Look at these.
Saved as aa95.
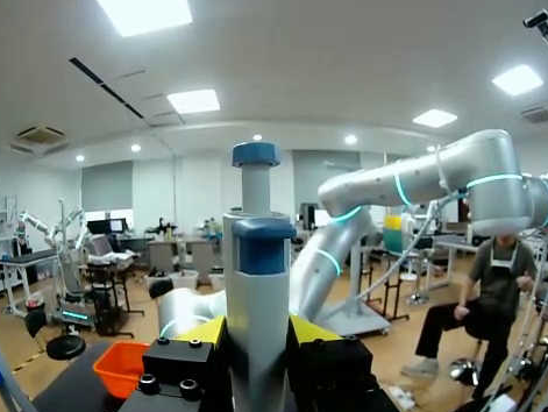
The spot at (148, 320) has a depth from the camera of eight feet.
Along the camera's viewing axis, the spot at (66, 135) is nine feet out.
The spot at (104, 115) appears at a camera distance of nine feet.
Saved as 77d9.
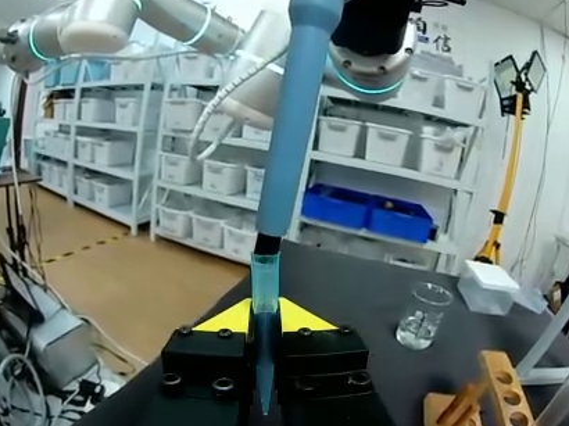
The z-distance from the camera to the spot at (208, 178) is seven feet.
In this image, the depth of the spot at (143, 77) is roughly seven feet.
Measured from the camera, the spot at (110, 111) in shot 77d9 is eight feet away.
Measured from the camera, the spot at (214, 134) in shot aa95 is thirteen feet away.
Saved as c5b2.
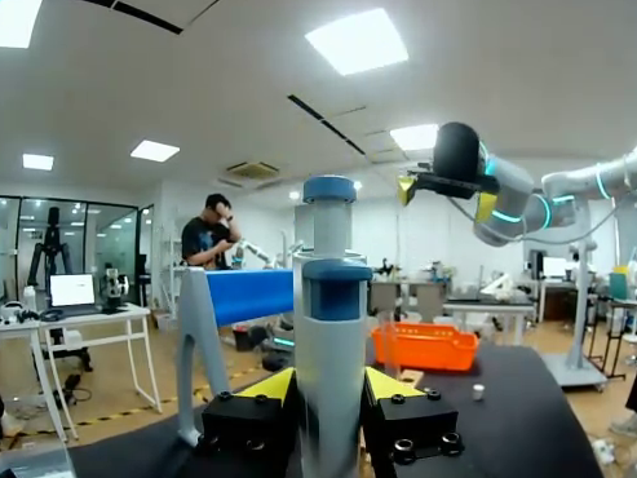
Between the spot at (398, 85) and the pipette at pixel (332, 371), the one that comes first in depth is the pipette at pixel (332, 371).
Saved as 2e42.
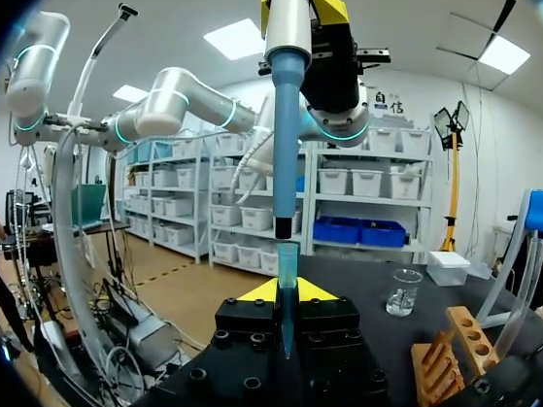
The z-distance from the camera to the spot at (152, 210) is ten feet.
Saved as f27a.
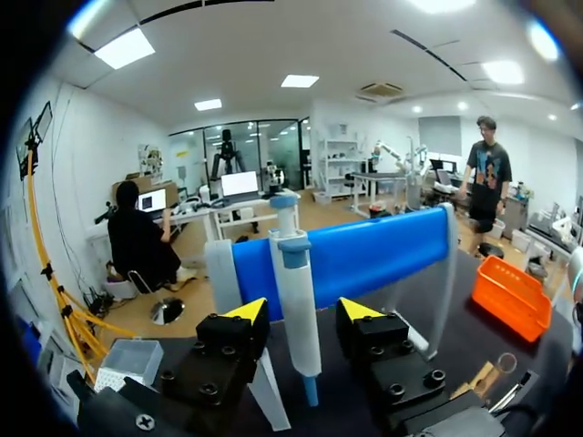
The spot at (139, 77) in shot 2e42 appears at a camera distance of seven feet.
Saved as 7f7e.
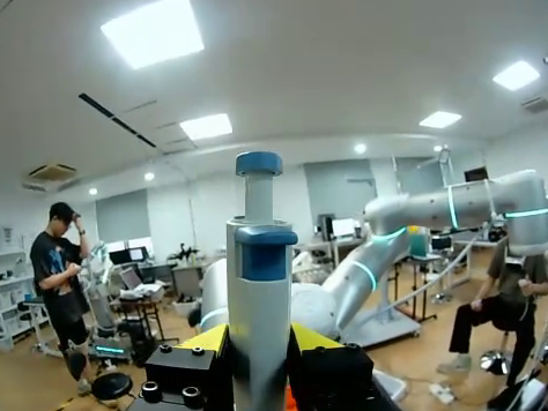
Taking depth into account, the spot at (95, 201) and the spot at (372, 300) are twenty-one feet apart.
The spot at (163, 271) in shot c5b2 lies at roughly fourteen feet from the camera.
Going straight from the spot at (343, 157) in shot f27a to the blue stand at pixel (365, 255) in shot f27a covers sixteen feet.
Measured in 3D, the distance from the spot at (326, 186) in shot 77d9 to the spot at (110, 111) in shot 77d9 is eight feet.
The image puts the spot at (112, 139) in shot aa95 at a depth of eleven feet.
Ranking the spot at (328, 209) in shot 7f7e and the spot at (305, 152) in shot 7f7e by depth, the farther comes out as the spot at (328, 209) in shot 7f7e.
